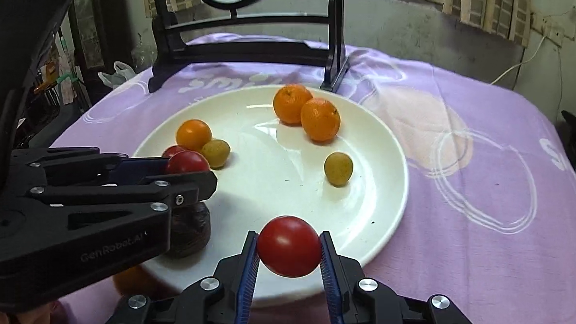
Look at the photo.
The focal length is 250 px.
Q: Of the orange tomato @ (x=194, y=134) and the red cherry tomato @ (x=289, y=245), how many sit further right in the photo than the red cherry tomato @ (x=289, y=245): none or one?
A: None.
Q: To keep the red cherry tomato @ (x=289, y=245) from colliding with the orange tomato @ (x=194, y=134), which sideways direction in the image should it not be moved, right or left?
A: Left.
Q: If the orange tomato @ (x=194, y=134) were perfectly sharp in this shot, would any blur on the red cherry tomato @ (x=289, y=245) come from it being behind the focus or in front of the focus?
A: In front of the focus.
